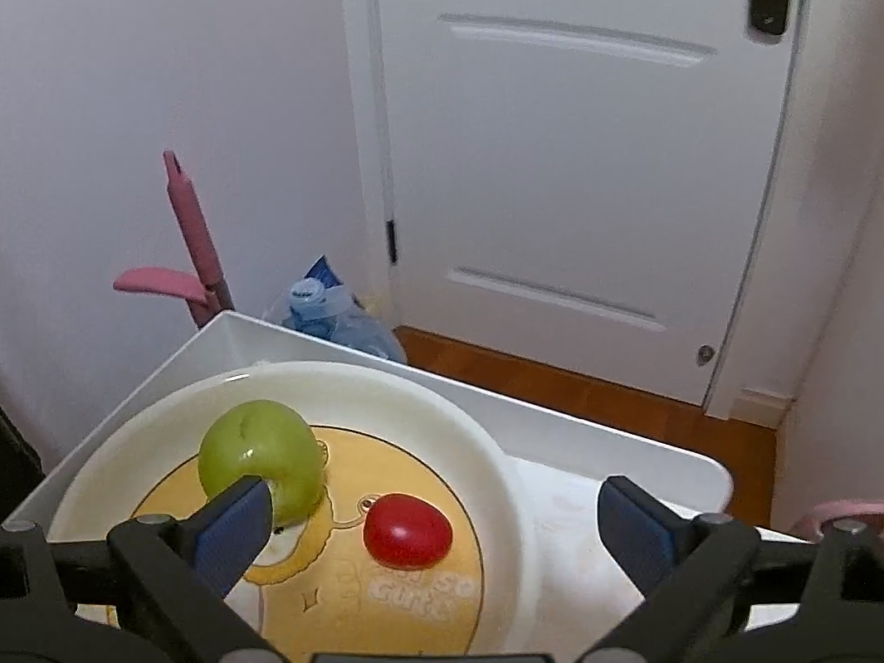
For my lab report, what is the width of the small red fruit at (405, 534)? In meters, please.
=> 0.035 m.
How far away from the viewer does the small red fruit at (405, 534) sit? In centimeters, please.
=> 23.3 cm.
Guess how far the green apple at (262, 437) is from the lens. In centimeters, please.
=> 24.0 cm.
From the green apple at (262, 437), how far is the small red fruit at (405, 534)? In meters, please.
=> 0.068 m.
